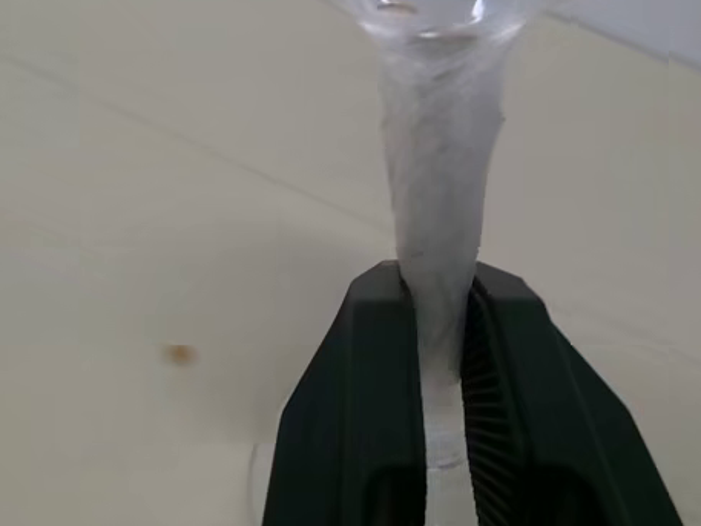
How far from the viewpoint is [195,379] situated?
0.18 m

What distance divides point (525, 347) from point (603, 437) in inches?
0.49

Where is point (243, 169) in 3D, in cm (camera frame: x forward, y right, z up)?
(26.6, -4.7, 4.1)

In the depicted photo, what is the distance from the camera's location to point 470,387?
0.08 metres

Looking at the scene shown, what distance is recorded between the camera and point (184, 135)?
0.900 ft

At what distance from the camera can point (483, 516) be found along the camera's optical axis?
75 mm

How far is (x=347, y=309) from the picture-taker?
2.97 inches

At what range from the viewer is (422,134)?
8.9cm

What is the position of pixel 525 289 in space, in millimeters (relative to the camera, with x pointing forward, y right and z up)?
(79, 23, -3)

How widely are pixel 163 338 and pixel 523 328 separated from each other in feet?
0.46

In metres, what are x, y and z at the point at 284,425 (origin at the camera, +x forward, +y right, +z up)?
(0.066, -0.007, -0.017)

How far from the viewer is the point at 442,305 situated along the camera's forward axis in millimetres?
82

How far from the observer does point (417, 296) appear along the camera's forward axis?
82 millimetres

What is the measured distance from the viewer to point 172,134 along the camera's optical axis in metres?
0.27
